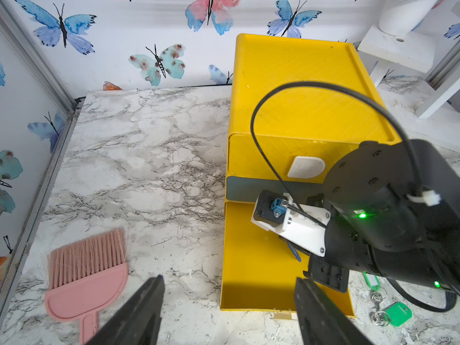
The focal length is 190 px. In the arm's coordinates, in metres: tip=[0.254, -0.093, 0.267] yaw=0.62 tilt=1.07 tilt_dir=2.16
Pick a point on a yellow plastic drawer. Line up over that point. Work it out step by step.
Yellow plastic drawer: pixel (262, 268)
Going straight down, the gripper lands at: (219, 305)
Offset right in the image ~ 0.074 m
Offset up in the image ~ 0.052 m
Image right, in the arm's axes = (cos(yaw), sin(yaw)) = (cos(0.62), sin(0.62)) = (0.814, 0.581)
Image up, in the arm's axes = (-sin(yaw), cos(yaw)) = (-0.581, 0.814)
Move = offset right * image right + offset up * image up = 0.074 * (0.814, 0.581) + 0.052 * (-0.581, 0.814) = (0.030, 0.085) m
Target = tip + move = (0.254, -0.093) + (0.030, 0.085) = (0.284, -0.008) m
Length of the move = sqrt(0.030**2 + 0.085**2) = 0.090 m
Lined up before moving (within 0.02 m)? 0.090 >= 0.02, so no
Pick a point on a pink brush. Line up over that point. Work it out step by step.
Pink brush: pixel (88, 265)
Going straight down, the gripper lands at: (219, 305)
Offset right in the image ~ -0.223 m
Offset up in the image ~ 0.057 m
Image right, in the arm's axes = (cos(yaw), sin(yaw)) = (cos(0.62), sin(0.62)) = (0.814, 0.581)
Image up, in the arm's axes = (-sin(yaw), cos(yaw)) = (-0.581, 0.814)
Move = offset right * image right + offset up * image up = -0.223 * (0.814, 0.581) + 0.057 * (-0.581, 0.814) = (-0.215, -0.083) m
Target = tip + move = (0.254, -0.093) + (-0.215, -0.083) = (0.039, -0.176) m
Length of the move = sqrt((-0.215)**2 + (-0.083)**2) = 0.230 m
Lined up before moving (within 0.02 m)? 0.230 >= 0.02, so no
